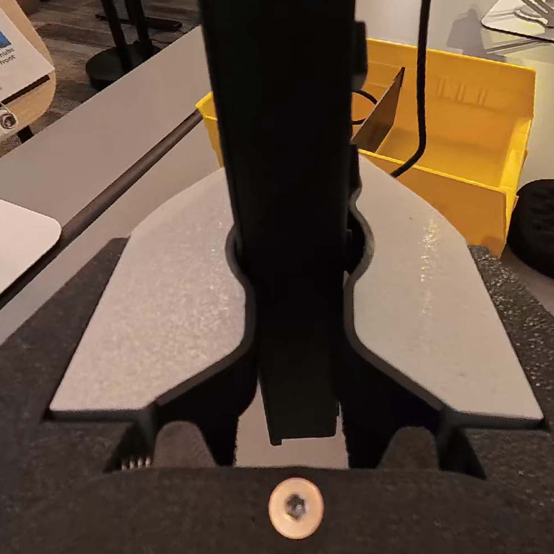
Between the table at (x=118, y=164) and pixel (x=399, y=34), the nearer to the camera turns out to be the table at (x=118, y=164).
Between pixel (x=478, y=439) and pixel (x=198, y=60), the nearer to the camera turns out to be pixel (x=478, y=439).
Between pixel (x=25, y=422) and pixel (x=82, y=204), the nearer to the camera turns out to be pixel (x=25, y=422).
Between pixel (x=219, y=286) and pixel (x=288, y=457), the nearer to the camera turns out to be pixel (x=219, y=286).
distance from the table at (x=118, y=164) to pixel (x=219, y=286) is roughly 48.7 cm
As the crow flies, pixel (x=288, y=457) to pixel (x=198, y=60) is 59.7 cm.
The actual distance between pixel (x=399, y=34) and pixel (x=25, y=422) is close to 88.4 cm.
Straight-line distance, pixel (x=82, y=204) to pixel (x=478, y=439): 48.6 cm.
